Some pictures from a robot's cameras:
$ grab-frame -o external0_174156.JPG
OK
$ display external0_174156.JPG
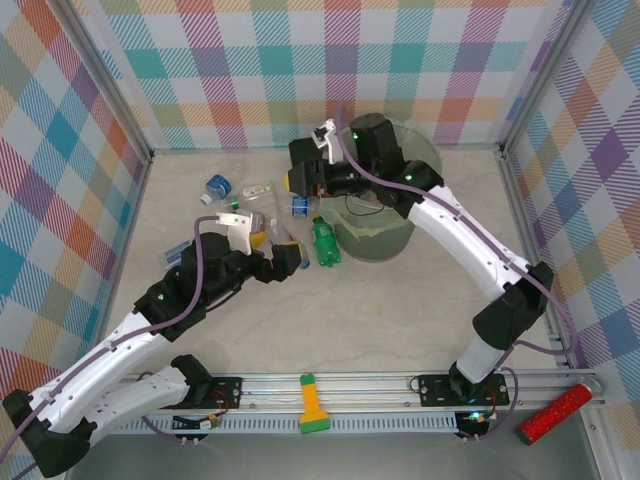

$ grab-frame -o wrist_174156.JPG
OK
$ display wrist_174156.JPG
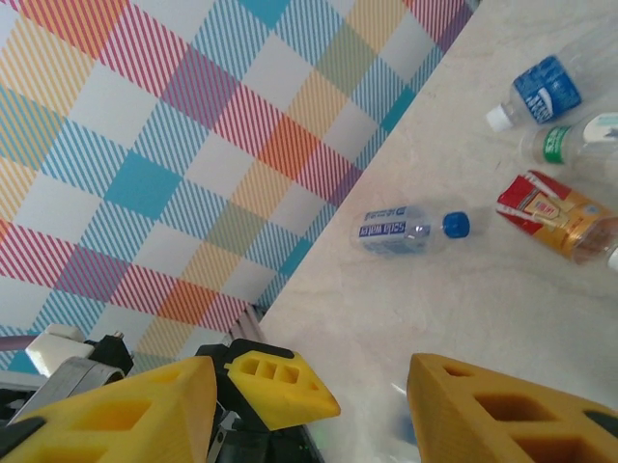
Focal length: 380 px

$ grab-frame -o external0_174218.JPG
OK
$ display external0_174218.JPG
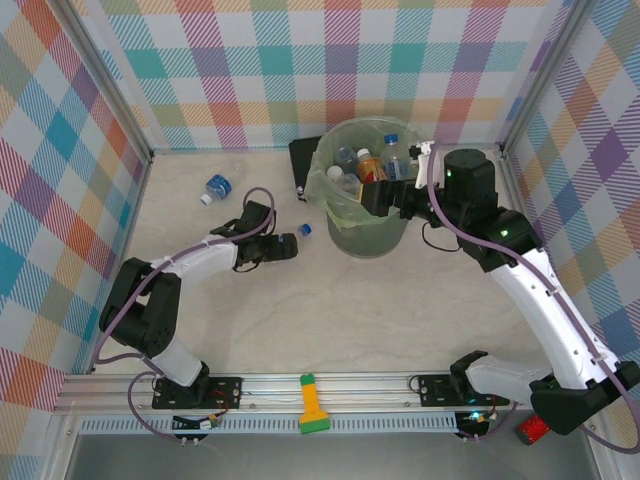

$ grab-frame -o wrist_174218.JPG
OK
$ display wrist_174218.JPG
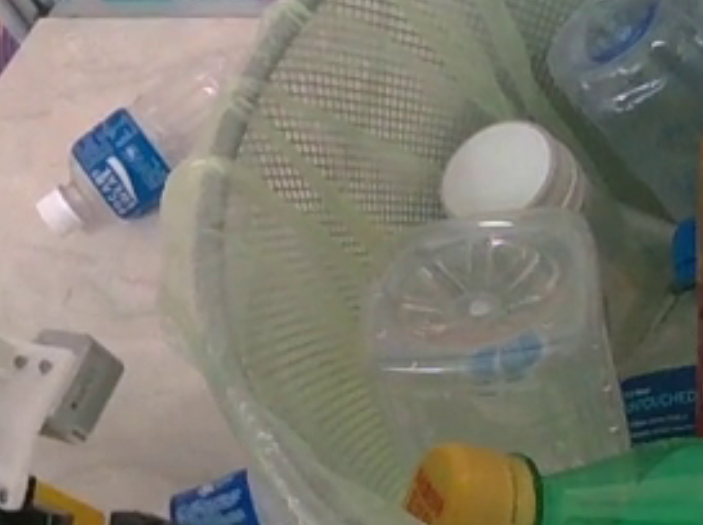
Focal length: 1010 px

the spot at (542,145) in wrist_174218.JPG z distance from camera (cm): 32
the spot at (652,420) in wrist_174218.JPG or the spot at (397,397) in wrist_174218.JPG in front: spot at (397,397) in wrist_174218.JPG
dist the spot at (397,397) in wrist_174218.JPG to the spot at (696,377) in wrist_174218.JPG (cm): 8
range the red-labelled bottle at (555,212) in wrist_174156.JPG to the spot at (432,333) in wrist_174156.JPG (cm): 20
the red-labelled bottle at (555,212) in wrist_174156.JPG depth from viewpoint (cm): 35
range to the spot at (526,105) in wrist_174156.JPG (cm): 43
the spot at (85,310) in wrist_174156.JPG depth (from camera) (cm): 64
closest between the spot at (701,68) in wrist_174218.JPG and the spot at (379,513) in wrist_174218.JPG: spot at (379,513) in wrist_174218.JPG
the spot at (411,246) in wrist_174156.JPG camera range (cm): 50
